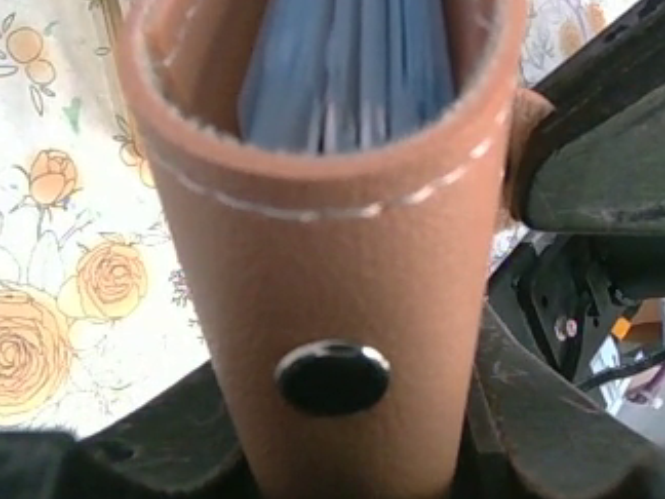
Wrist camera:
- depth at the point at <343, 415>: 6.0 centimeters
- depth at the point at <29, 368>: 28.4 centimeters
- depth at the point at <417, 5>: 6.5 centimeters
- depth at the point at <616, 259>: 51.3 centimeters
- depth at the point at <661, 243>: 49.5 centimeters
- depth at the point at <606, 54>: 10.8 centimeters
